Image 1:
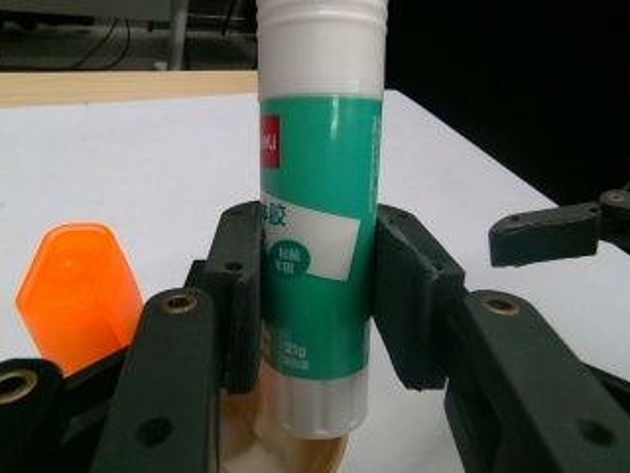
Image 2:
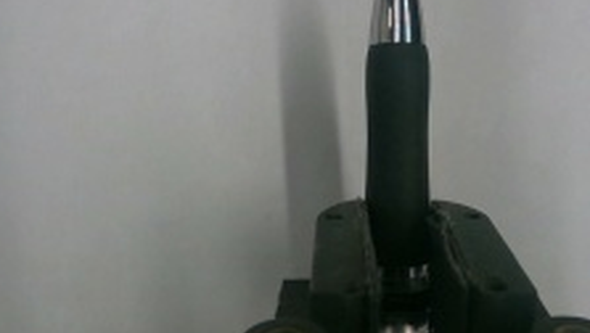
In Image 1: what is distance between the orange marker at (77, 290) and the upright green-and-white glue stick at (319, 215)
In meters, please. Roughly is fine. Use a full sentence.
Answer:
The vector from the orange marker at (77, 290) to the upright green-and-white glue stick at (319, 215) has a length of 0.05 m.
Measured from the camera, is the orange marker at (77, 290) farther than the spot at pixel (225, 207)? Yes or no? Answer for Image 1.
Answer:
No.
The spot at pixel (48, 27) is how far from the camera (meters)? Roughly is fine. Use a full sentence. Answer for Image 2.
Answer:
The spot at pixel (48, 27) lies at roughly 0.12 m from the camera.
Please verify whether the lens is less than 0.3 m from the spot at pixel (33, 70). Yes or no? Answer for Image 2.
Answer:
Yes.
